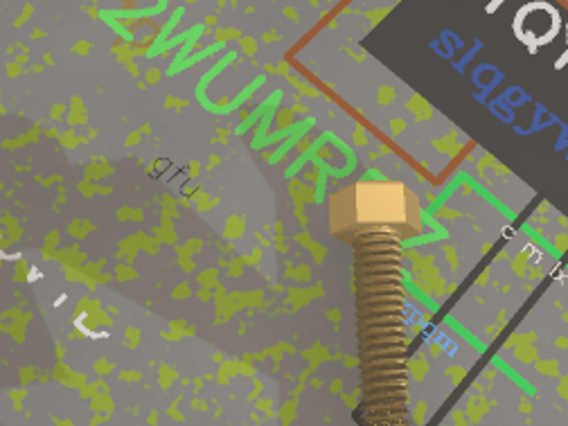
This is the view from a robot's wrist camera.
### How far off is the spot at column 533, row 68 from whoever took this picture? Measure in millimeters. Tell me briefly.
Close to 167 mm.

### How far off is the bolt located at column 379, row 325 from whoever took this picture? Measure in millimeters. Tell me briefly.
Somewhere near 137 mm.

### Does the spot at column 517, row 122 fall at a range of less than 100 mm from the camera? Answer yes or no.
no

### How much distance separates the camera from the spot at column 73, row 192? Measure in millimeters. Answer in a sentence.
It's roughly 157 mm from the lens.

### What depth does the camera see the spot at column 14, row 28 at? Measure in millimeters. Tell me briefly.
Estimated at 168 mm.

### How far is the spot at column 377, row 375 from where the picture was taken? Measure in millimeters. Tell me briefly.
Somewhere near 135 mm.

